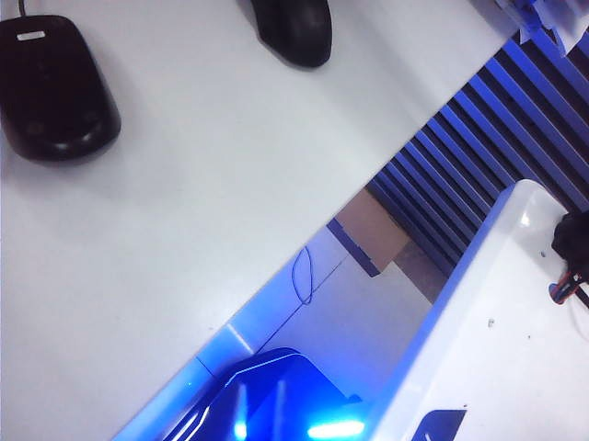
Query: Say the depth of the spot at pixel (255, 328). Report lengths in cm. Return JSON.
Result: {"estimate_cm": 103.4}
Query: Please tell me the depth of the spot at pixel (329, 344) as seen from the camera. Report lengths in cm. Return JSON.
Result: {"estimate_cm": 109.8}
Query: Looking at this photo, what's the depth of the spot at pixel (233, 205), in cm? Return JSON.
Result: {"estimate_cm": 28.5}
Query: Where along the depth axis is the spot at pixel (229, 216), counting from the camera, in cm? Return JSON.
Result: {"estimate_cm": 28.1}
